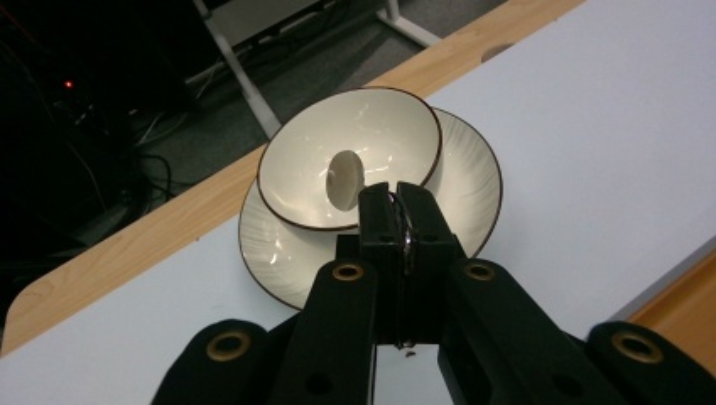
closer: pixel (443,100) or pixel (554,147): pixel (554,147)
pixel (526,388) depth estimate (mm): 48
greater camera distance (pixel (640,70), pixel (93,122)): pixel (93,122)
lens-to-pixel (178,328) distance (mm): 260
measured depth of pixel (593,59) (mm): 309
